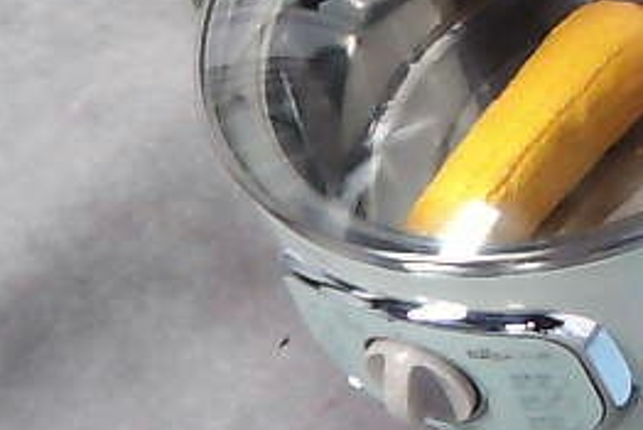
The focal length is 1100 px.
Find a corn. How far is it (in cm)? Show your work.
Pixel: (600, 65)
Edge pixels: (502, 94), (585, 174)
Size in the image = sqrt((585 - 502)^2 + (174 - 94)^2) = 115 px
True size ≈ 4.1 cm
Depth = focal length * true size / size in the image = 1100 * 4.1 / 115 = 39.2 cm
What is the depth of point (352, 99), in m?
0.44
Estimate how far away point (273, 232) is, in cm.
35.0
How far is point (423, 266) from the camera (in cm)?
31.0
